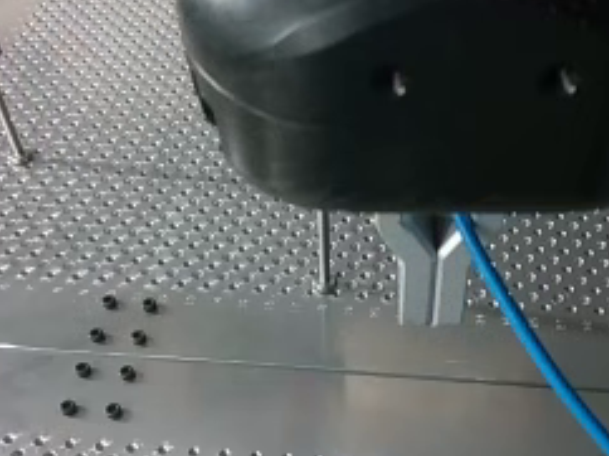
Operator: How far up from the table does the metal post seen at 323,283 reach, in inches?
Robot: 2.0
